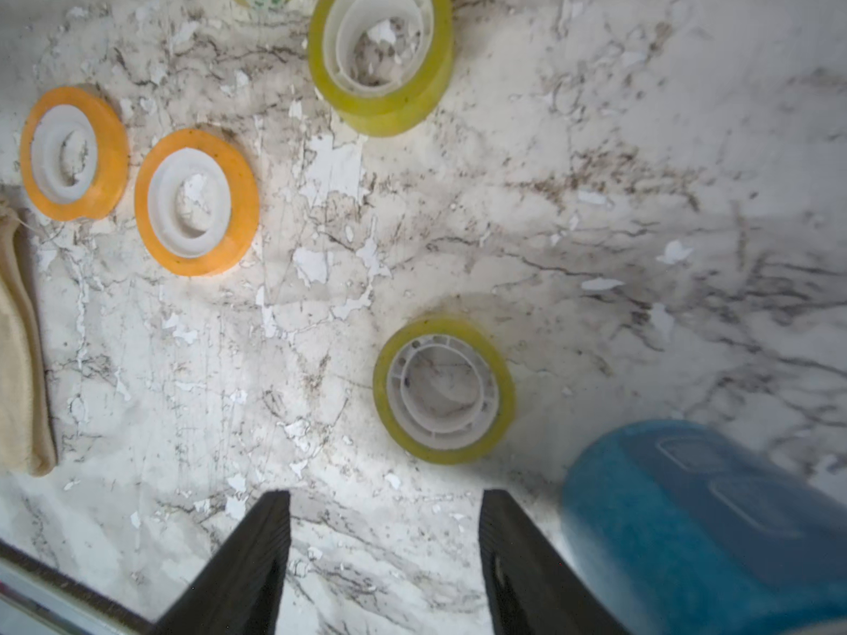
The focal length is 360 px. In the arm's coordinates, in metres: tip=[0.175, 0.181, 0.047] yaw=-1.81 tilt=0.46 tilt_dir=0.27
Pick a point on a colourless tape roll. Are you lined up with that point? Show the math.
Colourless tape roll: pixel (441, 382)
Going straight down, the gripper lands at: (403, 443)
Error right in the image ≈ 0.014 m
Error up in the image ≈ 0.024 m
Image right, in the arm's axes = (cos(yaw), sin(yaw)) = (cos(-1.81), sin(-1.81)) = (-0.237, -0.972)
Image up, in the arm's axes = (-sin(yaw), cos(yaw)) = (0.972, -0.237)
Move = error right × image right + error up × image up = 0.014 × (-0.237, -0.972) + 0.024 × (0.972, -0.237) = (0.020, -0.019) m
Goal = tip + move = (0.175, 0.181) + (0.020, -0.019) = (0.195, 0.162) m
Distance to move = √(0.020² + (-0.019)²) = 0.028 m
Lined up (within 0.02 m)? 0.028 ≥ 0.02, so no
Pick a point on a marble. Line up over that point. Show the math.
Marble: pixel (631, 200)
Going straight down, the gripper lands at: (403, 443)
Error right in the image ≈ 0.072 m
Error up in the image ≈ 0.082 m
Image right, in the arm's axes = (cos(yaw), sin(yaw)) = (cos(-1.81), sin(-1.81)) = (-0.237, -0.972)
Image up, in the arm's axes = (-sin(yaw), cos(yaw)) = (0.972, -0.237)
Move = error right × image right + error up × image up = 0.072 × (-0.237, -0.972) + 0.082 × (0.972, -0.237) = (0.063, -0.089) m
Goal = tip + move = (0.175, 0.181) + (0.063, -0.089) = (0.238, 0.092) m
Distance to move = √(0.063² + (-0.089)²) = 0.109 m
Lined up already (within 0.02 m)? 0.109 ≥ 0.02, so no
